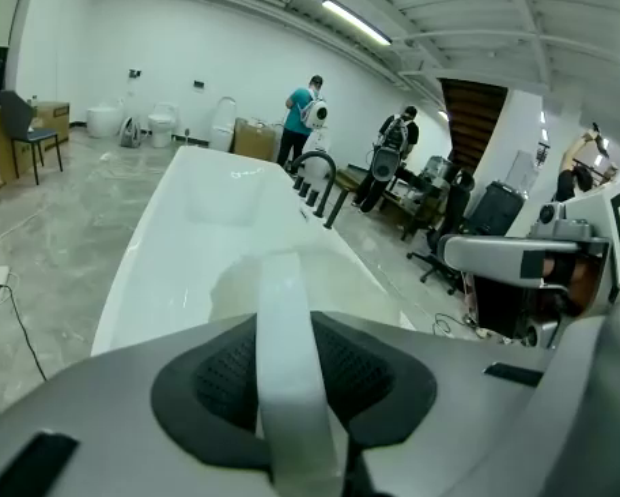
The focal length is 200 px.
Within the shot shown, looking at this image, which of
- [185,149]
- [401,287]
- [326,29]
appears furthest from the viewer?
[326,29]

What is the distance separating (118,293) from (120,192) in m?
1.662

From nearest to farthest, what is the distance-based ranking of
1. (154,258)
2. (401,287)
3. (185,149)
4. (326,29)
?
(154,258)
(185,149)
(401,287)
(326,29)

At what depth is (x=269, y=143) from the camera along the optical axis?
2.763 metres

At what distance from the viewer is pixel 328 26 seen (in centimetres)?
235.1

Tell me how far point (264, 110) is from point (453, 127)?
12.059ft

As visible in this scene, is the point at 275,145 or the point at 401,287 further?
the point at 275,145

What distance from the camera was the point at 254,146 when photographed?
2.697 metres

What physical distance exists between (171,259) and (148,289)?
0.327m

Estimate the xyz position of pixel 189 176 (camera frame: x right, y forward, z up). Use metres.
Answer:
(-0.746, 1.088, 0.435)

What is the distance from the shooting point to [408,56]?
101.09 inches

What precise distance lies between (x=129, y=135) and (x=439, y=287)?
4.140m

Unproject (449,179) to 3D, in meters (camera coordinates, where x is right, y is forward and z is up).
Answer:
(2.622, 3.357, 1.189)

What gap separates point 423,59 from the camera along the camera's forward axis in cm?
246.8

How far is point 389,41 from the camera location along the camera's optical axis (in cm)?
192.6

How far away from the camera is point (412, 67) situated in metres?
2.790

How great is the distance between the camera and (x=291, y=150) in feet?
9.225

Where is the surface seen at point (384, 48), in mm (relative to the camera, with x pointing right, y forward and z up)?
(1486, 2609, 3513)

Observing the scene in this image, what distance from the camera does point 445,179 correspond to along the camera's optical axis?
132.44 inches

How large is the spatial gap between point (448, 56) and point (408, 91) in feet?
5.470

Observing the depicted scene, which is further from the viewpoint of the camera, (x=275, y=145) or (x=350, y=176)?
(x=350, y=176)

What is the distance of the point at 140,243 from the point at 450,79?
4590 millimetres

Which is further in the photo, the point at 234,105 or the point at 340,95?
the point at 340,95
